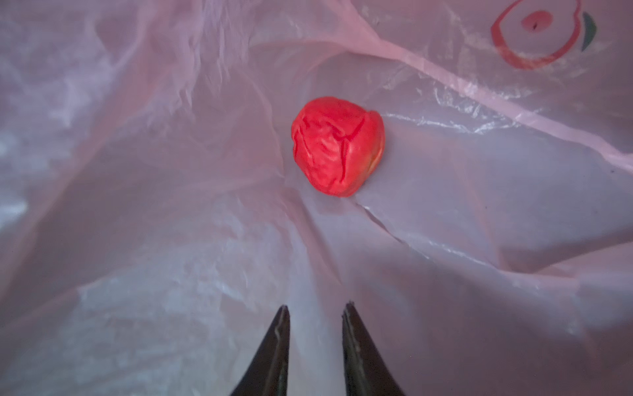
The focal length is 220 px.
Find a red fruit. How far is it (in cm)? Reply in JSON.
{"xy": [337, 146], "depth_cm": 16.0}
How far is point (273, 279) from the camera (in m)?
0.178
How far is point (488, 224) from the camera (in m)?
0.163
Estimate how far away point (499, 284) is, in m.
0.147
